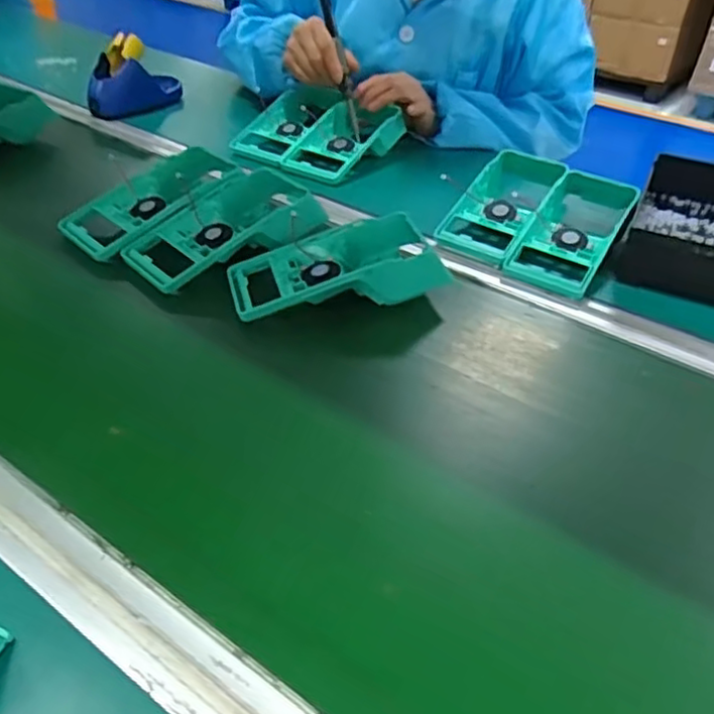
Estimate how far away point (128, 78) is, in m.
0.89
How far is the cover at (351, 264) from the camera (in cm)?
58.2
